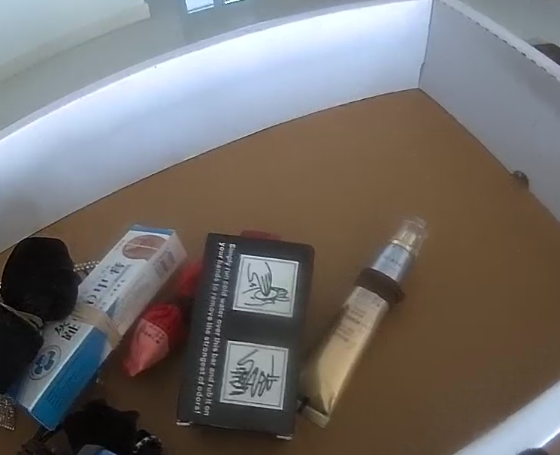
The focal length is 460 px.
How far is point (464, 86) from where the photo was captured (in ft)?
1.19

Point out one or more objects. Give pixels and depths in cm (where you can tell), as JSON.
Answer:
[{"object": "gold pump tube", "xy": [363, 327], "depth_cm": 25.9}, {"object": "red pouch", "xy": [155, 339], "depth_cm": 25.8}, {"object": "black box", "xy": [249, 335], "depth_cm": 23.5}, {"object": "blue-and-white carton", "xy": [107, 319], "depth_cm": 25.0}, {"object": "white-walled tray", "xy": [168, 50]}]

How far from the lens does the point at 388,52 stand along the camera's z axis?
1.233ft

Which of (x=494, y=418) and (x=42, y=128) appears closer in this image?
(x=494, y=418)

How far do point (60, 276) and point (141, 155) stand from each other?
13.0 cm

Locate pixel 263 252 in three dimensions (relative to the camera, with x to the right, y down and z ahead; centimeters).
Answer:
(-0.9, 1.4, 25.6)

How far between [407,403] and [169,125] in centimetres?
25.5

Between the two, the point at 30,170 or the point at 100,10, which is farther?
the point at 100,10

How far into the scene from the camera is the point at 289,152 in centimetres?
37.4

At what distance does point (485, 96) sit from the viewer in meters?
0.34

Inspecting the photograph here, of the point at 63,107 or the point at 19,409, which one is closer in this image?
the point at 19,409

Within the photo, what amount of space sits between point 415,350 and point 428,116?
0.743 ft

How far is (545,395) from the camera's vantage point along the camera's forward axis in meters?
0.14

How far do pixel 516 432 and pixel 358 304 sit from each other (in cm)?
14.0

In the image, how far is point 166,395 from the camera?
25.5cm

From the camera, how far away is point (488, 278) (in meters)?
0.29

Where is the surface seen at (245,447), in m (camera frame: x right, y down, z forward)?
(-0.020, 0.119, 0.232)

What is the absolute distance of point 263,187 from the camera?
13.87 inches
